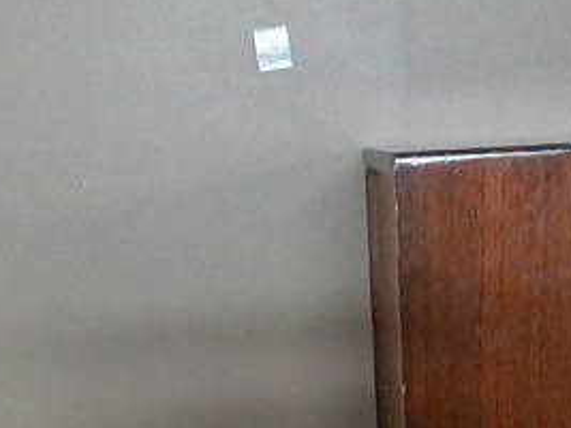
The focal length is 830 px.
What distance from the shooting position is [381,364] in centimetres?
53.2

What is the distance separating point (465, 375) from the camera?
0.392 m

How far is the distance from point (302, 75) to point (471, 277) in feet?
0.814

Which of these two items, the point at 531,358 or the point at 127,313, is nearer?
the point at 531,358

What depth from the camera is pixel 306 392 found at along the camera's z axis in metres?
0.606

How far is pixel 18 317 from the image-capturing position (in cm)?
60.4

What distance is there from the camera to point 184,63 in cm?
58.8

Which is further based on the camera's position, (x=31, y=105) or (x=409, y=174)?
(x=31, y=105)

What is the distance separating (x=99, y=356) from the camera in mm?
606

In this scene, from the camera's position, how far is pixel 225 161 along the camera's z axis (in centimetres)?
59.4

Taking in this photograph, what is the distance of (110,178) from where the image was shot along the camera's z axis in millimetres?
595

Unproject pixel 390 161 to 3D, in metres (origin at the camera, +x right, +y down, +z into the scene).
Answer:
(0.050, -0.025, 0.395)

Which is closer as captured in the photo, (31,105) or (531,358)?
(531,358)

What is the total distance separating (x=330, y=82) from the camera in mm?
588

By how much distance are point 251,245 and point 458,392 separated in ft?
0.788

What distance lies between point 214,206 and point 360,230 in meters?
0.106

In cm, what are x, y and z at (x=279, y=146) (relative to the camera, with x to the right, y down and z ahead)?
(-0.5, -4.8, 59.2)

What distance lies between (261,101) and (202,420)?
23.7 centimetres

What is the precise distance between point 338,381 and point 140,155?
0.219 meters

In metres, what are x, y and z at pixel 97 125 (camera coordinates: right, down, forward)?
(-0.134, -0.063, 0.592)

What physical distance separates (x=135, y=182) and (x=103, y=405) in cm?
16.7
